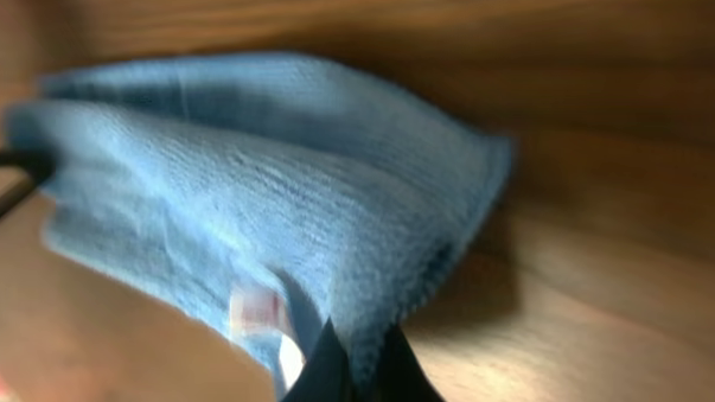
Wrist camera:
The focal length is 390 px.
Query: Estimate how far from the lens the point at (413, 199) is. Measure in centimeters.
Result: Approximately 11.0 centimeters.
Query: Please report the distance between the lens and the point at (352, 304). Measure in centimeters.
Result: It's roughly 8.6 centimeters from the lens.
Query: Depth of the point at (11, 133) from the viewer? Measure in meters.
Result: 0.240 meters or so.
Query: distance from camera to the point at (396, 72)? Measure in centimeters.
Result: Roughly 11.0 centimeters.
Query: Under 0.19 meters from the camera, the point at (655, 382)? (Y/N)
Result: Y
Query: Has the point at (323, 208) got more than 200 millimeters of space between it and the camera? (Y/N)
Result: N
